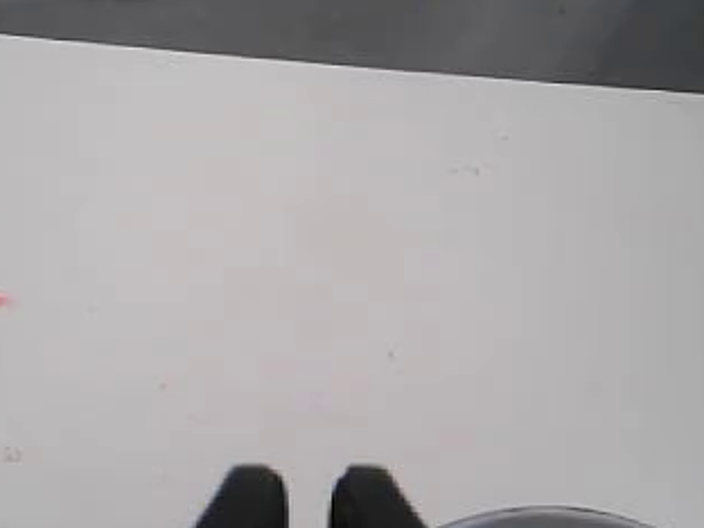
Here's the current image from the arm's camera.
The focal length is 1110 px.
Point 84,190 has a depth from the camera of 53.7 cm.
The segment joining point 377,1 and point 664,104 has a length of 58.6 cm.
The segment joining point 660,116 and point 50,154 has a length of 34.1 cm.
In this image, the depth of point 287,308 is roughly 46.4 cm.
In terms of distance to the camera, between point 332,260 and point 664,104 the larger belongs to point 664,104.
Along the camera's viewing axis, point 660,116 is 64.8 cm out.
